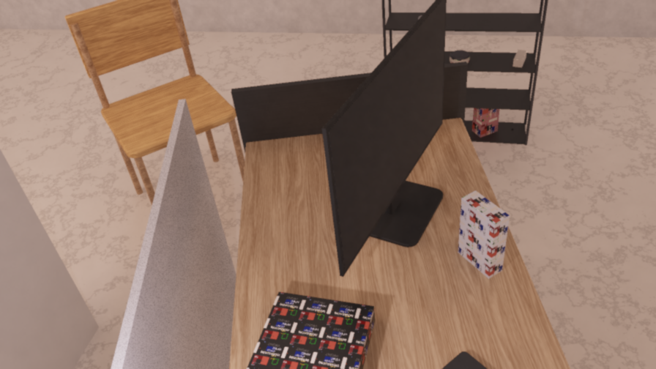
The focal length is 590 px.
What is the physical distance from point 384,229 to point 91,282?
1.389m

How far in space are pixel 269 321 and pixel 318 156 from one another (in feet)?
2.028

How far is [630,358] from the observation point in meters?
1.827

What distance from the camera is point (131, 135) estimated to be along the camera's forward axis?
2224mm

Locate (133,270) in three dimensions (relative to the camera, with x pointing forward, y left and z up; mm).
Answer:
(2321, 761, -337)

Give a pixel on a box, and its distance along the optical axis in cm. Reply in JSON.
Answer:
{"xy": [482, 233], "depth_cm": 124.0}

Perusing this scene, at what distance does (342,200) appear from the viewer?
113.7 centimetres

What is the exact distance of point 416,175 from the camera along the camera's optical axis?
158.8 centimetres

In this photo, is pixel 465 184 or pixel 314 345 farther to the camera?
pixel 465 184

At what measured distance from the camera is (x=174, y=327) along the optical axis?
134.1cm

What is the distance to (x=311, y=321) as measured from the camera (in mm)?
1190

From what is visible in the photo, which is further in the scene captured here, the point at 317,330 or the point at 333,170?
the point at 317,330

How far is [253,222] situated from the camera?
59.22 inches

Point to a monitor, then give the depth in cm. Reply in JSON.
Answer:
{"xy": [388, 143], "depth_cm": 128.9}

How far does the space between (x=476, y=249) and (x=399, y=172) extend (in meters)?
0.256

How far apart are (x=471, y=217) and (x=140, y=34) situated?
163.4cm

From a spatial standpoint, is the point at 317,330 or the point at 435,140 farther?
the point at 435,140

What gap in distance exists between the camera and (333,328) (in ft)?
3.847

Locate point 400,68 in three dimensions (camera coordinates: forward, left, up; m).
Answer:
(1.248, -0.153, 0.244)
